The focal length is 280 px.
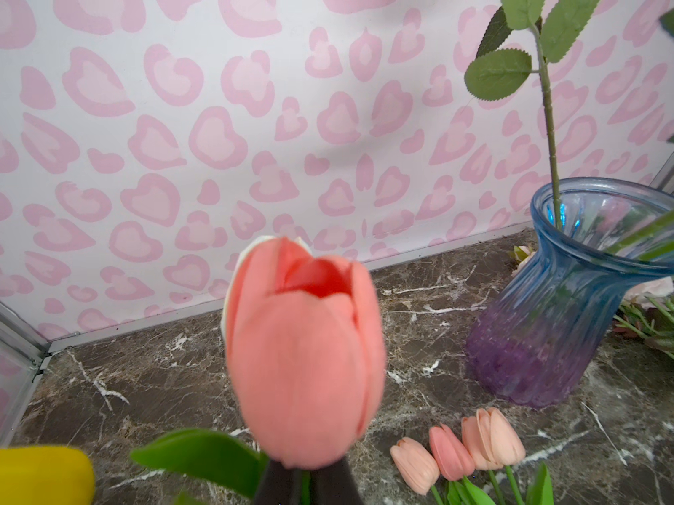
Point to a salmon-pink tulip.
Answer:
(304, 349)

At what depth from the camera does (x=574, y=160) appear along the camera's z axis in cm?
53.9

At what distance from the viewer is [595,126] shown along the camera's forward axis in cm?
50.3

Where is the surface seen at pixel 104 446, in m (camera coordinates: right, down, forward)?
(-0.288, 0.226, 0.320)

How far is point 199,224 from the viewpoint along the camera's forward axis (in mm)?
399

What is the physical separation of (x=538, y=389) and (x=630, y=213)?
0.177 metres

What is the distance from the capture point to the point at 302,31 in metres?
0.305

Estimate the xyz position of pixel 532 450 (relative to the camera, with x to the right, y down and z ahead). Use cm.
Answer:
(20.2, 19.4, 32.1)

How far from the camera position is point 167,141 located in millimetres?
325

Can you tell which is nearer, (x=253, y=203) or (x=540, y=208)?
(x=540, y=208)

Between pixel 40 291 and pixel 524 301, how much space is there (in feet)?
2.104

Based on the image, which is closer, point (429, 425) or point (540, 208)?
point (540, 208)

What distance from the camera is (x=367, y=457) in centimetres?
31.6

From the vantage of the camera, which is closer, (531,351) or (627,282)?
(627,282)

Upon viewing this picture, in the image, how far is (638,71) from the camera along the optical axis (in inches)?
18.14

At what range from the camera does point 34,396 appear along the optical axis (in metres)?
0.363

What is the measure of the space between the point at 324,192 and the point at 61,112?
32.5 cm

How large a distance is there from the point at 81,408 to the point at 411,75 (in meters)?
0.604
